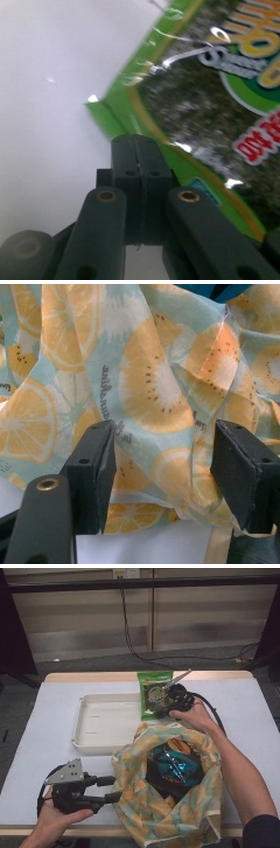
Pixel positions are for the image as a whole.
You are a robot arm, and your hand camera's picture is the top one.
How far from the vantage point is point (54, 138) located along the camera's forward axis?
141 mm

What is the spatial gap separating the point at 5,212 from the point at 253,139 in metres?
0.122

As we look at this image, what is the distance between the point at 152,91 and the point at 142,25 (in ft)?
0.246

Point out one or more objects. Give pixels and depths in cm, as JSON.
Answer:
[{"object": "packet", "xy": [271, 99], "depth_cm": 9.5}]

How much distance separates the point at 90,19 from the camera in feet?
0.579

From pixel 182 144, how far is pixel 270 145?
1.17 inches

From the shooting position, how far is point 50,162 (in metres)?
0.135

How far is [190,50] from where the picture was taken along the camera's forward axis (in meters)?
0.109

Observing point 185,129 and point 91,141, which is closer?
point 185,129

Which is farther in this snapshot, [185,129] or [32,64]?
[32,64]

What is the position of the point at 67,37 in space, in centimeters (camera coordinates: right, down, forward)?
(-5.1, -7.2, 17.2)

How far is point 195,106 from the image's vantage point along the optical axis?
4.20 inches

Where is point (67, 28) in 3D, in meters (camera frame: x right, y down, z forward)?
(-0.052, -0.080, 0.176)

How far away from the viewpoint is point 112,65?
0.157 metres

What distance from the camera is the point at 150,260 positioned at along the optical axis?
0.102 meters

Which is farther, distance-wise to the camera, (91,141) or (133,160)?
(91,141)

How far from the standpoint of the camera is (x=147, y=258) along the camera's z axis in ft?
0.336
